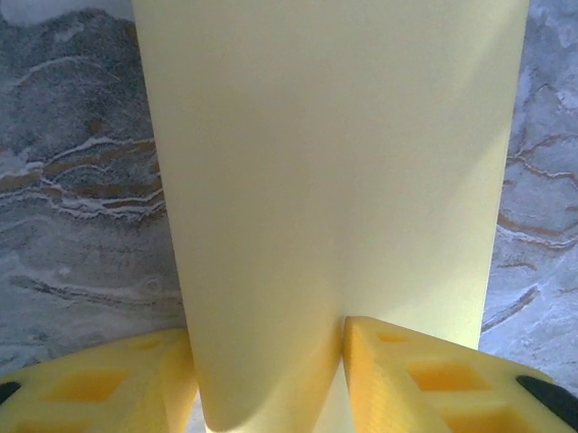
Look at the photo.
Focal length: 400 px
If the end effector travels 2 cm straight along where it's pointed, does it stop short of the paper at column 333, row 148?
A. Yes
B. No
B
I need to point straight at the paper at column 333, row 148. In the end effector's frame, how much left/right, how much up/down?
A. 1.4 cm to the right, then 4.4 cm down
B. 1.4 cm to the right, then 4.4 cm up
B
